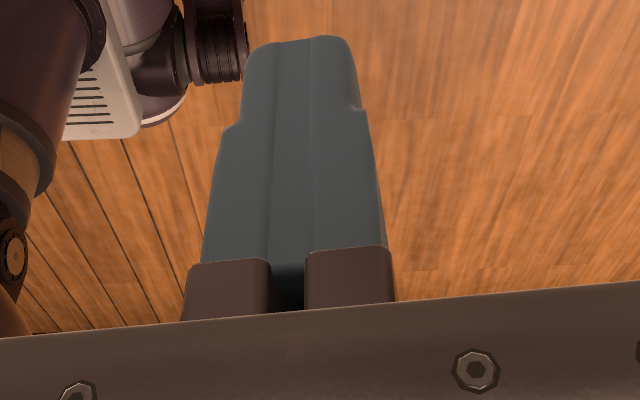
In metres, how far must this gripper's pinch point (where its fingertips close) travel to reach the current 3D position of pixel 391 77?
1.52

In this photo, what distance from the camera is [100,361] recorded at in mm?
70

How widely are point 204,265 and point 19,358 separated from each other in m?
0.03

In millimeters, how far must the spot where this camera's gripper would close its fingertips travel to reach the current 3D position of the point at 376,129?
1661

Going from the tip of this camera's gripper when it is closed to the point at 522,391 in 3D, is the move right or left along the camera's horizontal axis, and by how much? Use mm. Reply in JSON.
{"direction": "right", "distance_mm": 21}

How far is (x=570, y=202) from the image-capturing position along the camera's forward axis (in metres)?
2.12

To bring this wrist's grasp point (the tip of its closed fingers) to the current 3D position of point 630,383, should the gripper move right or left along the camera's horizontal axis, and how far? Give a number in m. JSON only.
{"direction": "right", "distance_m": 0.031}

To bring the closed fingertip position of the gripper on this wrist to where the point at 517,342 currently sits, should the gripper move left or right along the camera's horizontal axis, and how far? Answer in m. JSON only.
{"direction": "right", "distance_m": 0.022}

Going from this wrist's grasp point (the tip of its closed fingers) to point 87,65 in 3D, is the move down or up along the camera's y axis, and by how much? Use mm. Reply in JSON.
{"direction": "up", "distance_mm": 149}

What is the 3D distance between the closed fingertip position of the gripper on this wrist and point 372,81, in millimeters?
1527

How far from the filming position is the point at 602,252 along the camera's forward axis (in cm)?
240.3

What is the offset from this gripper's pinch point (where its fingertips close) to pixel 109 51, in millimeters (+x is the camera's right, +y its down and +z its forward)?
(-260, -166, 629)

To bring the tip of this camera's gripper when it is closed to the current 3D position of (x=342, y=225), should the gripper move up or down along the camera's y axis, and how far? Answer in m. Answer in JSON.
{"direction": "down", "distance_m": 0.022}

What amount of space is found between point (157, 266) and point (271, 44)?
7.624ft

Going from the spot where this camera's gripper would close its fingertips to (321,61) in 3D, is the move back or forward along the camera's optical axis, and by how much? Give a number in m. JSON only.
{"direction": "back", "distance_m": 0.022}

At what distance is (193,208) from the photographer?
2045 mm

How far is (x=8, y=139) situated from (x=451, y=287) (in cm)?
224.1

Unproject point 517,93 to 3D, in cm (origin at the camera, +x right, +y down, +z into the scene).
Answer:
(54.3, -29.3, 168.1)

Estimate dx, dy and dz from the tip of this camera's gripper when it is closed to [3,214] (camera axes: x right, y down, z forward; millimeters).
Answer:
(-275, 31, 403)

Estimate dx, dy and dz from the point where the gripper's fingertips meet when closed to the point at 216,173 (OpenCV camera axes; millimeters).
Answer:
(-15, 15, -34)
